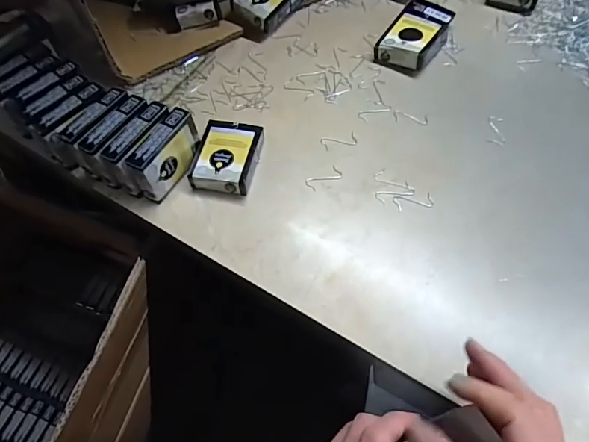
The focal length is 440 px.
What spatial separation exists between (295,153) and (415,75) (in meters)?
0.167

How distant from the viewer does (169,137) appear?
0.380 m

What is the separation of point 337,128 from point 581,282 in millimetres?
254

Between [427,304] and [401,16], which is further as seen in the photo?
[401,16]

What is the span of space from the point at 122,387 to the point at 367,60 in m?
0.448

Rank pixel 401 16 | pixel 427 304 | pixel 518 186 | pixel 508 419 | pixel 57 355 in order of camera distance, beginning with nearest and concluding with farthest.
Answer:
1. pixel 508 419
2. pixel 427 304
3. pixel 518 186
4. pixel 401 16
5. pixel 57 355

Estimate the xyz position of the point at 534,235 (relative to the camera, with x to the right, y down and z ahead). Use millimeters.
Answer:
(208, 13, 387)

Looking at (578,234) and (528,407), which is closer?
(528,407)

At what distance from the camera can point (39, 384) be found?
649mm

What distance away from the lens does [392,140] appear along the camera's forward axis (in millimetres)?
440

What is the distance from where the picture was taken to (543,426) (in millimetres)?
239

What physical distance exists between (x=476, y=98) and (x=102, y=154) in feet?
1.228

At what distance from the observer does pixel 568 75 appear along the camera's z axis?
0.476 meters

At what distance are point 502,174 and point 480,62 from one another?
0.491ft

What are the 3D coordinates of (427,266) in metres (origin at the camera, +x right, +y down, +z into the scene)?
(0.112, 0.039, 0.372)

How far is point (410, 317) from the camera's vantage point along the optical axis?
352 millimetres

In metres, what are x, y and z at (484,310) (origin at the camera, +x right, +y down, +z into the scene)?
(0.151, 0.071, 0.350)

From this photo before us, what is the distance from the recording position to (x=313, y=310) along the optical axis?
1.157 ft

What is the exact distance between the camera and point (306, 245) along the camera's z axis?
1.255 ft

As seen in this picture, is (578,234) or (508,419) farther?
(578,234)

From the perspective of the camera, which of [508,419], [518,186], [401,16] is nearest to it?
[508,419]

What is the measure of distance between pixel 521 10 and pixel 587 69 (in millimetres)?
108

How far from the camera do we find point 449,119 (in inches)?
17.82
